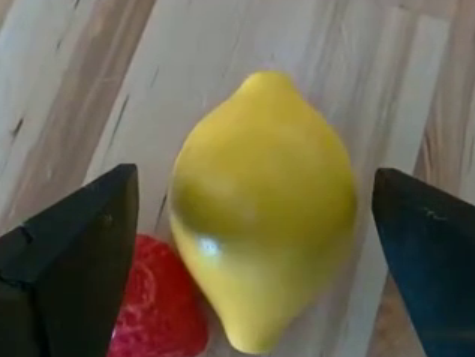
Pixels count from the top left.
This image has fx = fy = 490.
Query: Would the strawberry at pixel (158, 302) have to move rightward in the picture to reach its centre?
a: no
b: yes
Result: b: yes
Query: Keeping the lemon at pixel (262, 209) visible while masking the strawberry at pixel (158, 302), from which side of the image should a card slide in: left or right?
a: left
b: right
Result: a: left
